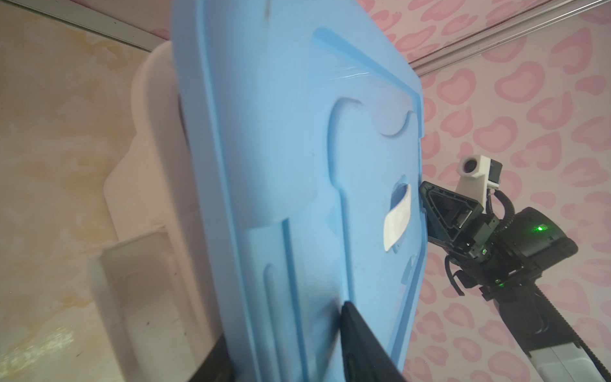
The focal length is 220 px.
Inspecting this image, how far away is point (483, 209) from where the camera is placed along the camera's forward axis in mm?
311

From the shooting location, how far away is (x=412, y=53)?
479mm

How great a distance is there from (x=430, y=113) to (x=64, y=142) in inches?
25.50

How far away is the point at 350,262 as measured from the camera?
10.5 centimetres

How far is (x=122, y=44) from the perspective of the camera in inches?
8.57

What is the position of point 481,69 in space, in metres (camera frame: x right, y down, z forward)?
(0.380, -0.246, 0.488)

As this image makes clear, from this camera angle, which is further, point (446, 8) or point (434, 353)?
point (434, 353)

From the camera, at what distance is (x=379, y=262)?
146 millimetres

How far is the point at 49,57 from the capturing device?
0.562ft

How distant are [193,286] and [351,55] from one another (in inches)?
4.37

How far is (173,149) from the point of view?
7.9 centimetres

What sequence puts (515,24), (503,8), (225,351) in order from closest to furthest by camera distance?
1. (225,351)
2. (503,8)
3. (515,24)

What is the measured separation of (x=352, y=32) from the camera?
0.086 m

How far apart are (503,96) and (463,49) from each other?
0.126 m

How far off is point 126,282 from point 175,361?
42 mm

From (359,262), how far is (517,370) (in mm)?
720

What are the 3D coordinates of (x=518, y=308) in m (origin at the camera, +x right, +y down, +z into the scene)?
(0.287, 0.148, 0.309)

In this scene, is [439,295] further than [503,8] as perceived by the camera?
Yes

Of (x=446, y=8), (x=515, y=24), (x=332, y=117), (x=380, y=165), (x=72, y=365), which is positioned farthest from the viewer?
(x=515, y=24)

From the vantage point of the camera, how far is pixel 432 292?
60.3cm

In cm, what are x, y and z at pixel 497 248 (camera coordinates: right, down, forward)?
(27.7, 7.7, 32.8)

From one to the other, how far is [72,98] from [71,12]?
84 mm

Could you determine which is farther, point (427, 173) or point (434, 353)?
point (434, 353)
